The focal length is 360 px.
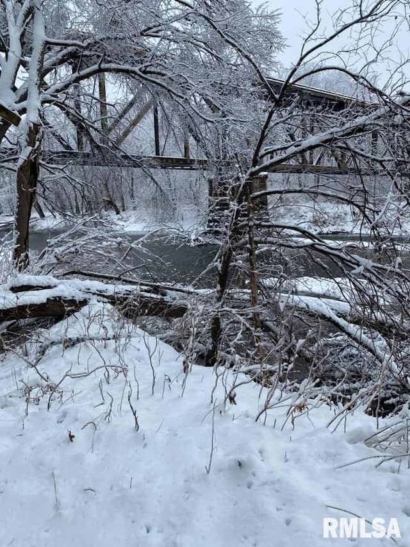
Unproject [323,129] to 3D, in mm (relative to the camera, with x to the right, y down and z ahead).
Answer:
(1397, -1704, 4254)

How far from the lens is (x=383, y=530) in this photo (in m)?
1.28

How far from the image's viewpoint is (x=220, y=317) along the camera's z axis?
4680 mm

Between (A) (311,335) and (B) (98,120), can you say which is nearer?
(A) (311,335)

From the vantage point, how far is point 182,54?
20.0ft

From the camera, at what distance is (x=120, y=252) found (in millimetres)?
7707

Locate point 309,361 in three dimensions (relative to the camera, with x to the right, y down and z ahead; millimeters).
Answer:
(1391, 1174, 4781)

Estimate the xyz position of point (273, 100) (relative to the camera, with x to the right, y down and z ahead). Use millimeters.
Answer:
(816, -2050, 4266)

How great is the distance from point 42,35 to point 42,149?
2.54m

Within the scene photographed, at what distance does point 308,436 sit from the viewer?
1.85m

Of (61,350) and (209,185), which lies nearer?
(61,350)

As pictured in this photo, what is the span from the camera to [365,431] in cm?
182

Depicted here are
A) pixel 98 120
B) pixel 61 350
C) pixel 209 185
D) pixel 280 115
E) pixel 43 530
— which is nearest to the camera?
pixel 43 530

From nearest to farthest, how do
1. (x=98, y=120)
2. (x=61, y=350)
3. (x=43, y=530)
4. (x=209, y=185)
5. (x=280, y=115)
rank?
(x=43, y=530) < (x=61, y=350) < (x=280, y=115) < (x=209, y=185) < (x=98, y=120)

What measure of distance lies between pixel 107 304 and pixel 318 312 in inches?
108

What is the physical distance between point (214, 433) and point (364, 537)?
32.2 inches

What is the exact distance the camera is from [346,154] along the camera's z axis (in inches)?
159

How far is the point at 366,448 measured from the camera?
171 centimetres

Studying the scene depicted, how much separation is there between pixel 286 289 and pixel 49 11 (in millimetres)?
6347

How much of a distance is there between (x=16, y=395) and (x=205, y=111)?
17.3 feet

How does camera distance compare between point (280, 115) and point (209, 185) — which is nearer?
point (280, 115)

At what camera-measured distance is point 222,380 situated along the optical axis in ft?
7.80

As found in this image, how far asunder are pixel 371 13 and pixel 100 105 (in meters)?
5.97
